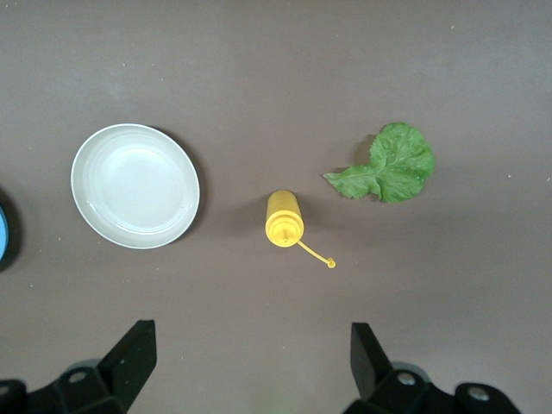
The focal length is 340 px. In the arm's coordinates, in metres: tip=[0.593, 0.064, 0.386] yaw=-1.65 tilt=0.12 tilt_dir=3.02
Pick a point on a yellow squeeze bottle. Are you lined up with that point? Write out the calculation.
Yellow squeeze bottle: pixel (285, 228)
Spot straight below the gripper: (270, 189)
Gap right in the picture ≈ 0.020 m
Gap up in the picture ≈ -0.019 m
Picture right, in the arm's axes = (cos(yaw), sin(yaw)) = (cos(-1.65), sin(-1.65)) = (-0.079, -0.997)
Picture up, in the arm's axes = (-sin(yaw), cos(yaw)) = (0.997, -0.079)
Move = gap right * picture right + gap up * picture up = 0.020 * (-0.079, -0.997) + (-0.019) * (0.997, -0.079) = (-0.021, -0.018) m
Goal = tip + move = (0.593, 0.064) + (-0.021, -0.018) = (0.572, 0.046) m
Distance to move = sqrt((-0.021)^2 + (-0.018)^2) = 0.028 m
Lined up (within 0.02 m)? 0.028 >= 0.02, so no
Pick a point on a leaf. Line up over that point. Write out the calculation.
Leaf: pixel (398, 170)
Spot straight below the gripper: (270, 189)
Gap right in the picture ≈ 0.200 m
Gap up in the picture ≈ 0.032 m
Picture right, in the arm's axes = (cos(yaw), sin(yaw)) = (cos(-1.65), sin(-1.65)) = (-0.079, -0.997)
Picture up, in the arm's axes = (-sin(yaw), cos(yaw)) = (0.997, -0.079)
Move = gap right * picture right + gap up * picture up = 0.200 * (-0.079, -0.997) + 0.032 * (0.997, -0.079) = (0.016, -0.202) m
Goal = tip + move = (0.593, 0.064) + (0.016, -0.202) = (0.609, -0.138) m
Distance to move = sqrt(0.016^2 + (-0.202)^2) = 0.203 m
Lined up already (within 0.02 m)? 0.203 >= 0.02, so no
